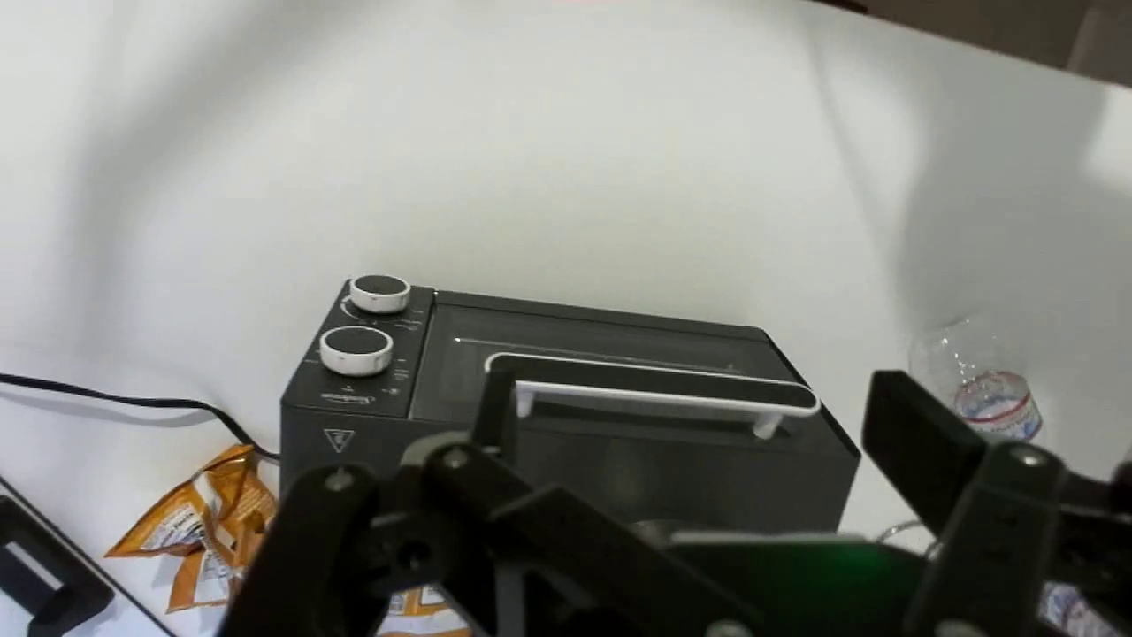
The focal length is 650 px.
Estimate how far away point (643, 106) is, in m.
0.517
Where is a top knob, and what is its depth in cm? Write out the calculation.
Pixel: (378, 293)
Opposite edges: (349, 294), (409, 294)
Size in pixels = 409 − 349 = 60 px
Actual size ≈ 4.1 cm
Distance = focal length × actual size / size in pixels = 650 × 4.1 / 60 = 44.4 cm
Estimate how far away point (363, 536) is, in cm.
10.0
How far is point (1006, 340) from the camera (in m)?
0.602
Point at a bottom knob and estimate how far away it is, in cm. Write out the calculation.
Pixel: (355, 348)
Opposite edges: (319, 351), (392, 351)
Size in pixels = 392 − 319 = 73 px
Actual size ≈ 4.2 cm
Distance = focal length × actual size / size in pixels = 650 × 4.2 / 73 = 37.4 cm
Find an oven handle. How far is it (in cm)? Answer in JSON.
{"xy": [713, 392], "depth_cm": 38.7}
